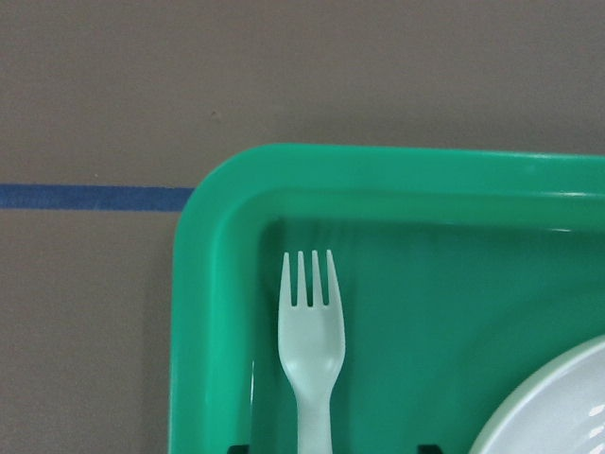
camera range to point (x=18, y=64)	17.0 cm
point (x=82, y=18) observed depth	16.9 cm
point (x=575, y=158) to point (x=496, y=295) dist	5.9 cm
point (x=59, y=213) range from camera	17.3 cm
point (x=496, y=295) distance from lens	17.3 cm
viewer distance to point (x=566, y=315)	17.4 cm
